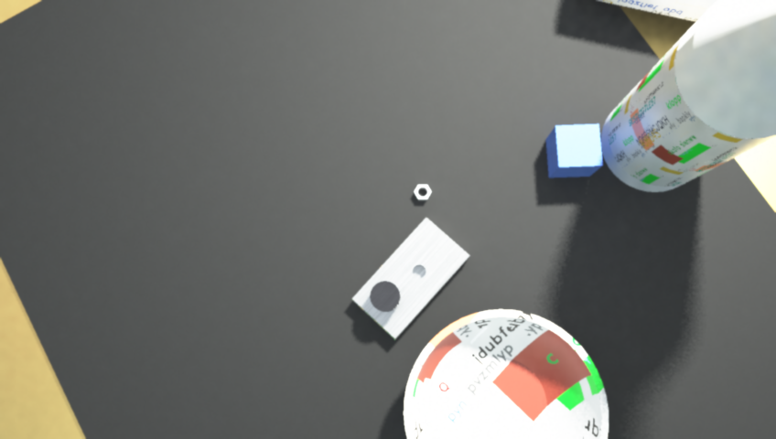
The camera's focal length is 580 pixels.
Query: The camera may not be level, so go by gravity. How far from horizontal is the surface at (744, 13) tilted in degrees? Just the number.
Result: 62
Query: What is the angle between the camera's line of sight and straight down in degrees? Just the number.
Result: 11
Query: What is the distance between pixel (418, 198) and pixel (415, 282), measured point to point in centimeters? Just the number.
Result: 5
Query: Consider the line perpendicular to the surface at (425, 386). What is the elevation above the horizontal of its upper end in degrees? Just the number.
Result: 41
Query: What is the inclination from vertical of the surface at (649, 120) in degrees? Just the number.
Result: 0
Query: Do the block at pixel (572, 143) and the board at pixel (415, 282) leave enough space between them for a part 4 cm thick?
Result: Yes
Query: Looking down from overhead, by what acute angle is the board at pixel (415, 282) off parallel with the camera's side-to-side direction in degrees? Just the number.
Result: 48
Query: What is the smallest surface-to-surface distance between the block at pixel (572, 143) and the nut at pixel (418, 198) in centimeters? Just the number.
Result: 8
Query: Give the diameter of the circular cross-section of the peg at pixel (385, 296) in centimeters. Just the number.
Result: 2
